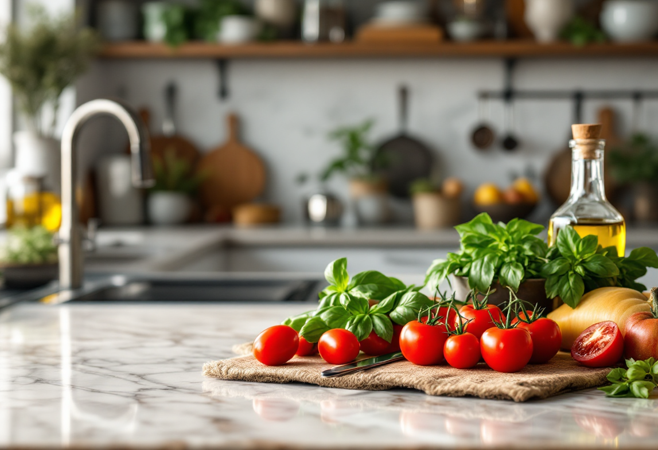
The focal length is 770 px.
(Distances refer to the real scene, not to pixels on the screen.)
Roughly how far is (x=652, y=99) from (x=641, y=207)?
0.55 m

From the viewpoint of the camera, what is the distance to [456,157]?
3.57m

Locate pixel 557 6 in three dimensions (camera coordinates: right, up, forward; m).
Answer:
(0.96, 0.92, 3.23)

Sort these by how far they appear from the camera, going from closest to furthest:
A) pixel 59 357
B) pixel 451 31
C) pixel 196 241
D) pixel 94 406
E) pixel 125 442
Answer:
pixel 125 442 → pixel 94 406 → pixel 59 357 → pixel 196 241 → pixel 451 31

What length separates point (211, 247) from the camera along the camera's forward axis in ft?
9.34

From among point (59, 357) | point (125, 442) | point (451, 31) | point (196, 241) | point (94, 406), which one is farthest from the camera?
point (451, 31)

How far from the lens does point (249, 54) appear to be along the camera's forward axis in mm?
3313

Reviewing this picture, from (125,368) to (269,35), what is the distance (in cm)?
260

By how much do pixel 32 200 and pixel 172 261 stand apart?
437 millimetres

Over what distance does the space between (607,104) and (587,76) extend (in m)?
0.16

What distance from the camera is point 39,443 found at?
0.63 metres

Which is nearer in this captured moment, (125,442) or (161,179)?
(125,442)

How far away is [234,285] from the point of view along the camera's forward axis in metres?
1.84

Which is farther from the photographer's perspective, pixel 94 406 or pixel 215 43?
pixel 215 43

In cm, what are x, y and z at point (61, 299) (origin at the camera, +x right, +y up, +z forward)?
(-53, -15, 152)

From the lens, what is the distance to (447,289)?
146 centimetres

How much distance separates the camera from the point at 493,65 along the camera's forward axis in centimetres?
351

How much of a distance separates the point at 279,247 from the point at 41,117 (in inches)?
40.3

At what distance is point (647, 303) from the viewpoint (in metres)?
0.89

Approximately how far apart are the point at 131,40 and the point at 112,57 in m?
0.15

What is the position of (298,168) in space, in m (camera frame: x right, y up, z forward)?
(-0.15, 0.27, 3.62)

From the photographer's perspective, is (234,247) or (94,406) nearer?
(94,406)

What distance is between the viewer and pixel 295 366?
861mm
